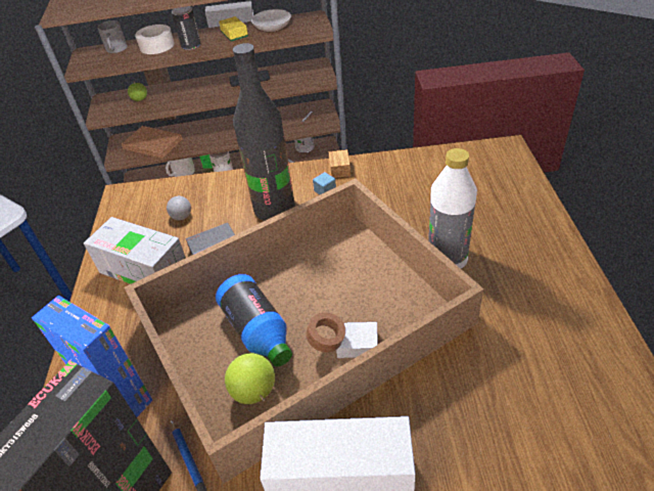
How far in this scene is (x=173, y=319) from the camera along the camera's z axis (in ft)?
2.769

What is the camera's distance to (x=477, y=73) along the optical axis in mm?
2061

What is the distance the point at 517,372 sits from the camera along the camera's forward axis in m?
0.736

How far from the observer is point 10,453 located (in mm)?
492

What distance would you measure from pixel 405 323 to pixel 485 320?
0.376 ft

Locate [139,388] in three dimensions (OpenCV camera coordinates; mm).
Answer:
(-240, 182, 719)

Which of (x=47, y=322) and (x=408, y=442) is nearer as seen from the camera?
(x=408, y=442)

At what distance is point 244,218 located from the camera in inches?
39.33

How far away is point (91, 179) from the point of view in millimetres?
2574

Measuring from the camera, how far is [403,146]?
2.554 meters

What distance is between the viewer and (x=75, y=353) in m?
0.647

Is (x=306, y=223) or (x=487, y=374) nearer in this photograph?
(x=487, y=374)

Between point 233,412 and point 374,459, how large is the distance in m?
0.220

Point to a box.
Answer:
[132,251]

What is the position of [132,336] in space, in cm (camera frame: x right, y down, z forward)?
(-28.8, 13.4, 83.2)

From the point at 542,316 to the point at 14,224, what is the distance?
153.4cm

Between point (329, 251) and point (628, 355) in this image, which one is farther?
point (329, 251)

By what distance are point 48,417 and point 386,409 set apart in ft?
1.280

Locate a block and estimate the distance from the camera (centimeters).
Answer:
(323, 183), 100.3 centimeters
